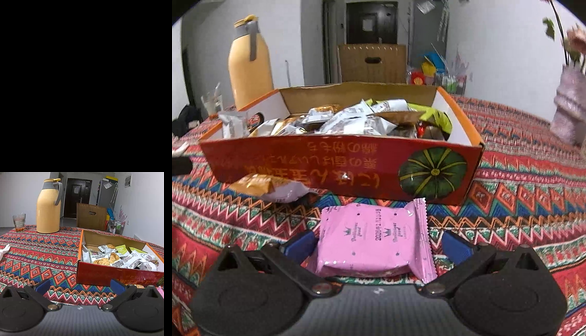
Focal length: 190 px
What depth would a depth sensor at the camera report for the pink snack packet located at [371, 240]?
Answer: about 0.130 meters
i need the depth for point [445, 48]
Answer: about 2.195 meters
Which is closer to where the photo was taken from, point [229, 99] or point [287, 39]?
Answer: point [287, 39]
